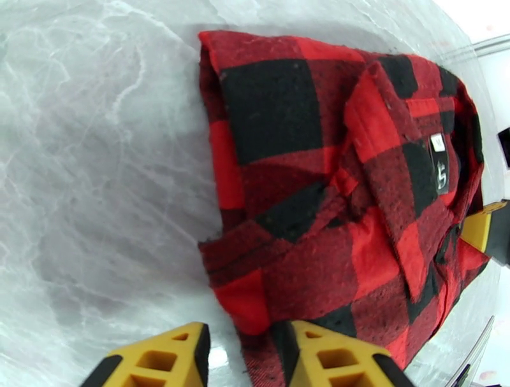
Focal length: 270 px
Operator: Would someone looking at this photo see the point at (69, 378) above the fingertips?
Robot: no
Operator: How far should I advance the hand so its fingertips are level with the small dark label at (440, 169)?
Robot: 9.5 centimetres
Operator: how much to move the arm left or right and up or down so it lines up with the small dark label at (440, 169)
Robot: 14.2 centimetres right and 3.0 centimetres up
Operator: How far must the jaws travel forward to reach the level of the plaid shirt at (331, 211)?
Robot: 4.3 centimetres
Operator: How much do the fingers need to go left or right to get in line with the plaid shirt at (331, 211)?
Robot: 3.4 centimetres right
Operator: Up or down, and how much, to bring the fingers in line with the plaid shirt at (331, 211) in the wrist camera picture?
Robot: 2.6 centimetres up
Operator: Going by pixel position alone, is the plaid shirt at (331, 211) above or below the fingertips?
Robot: above
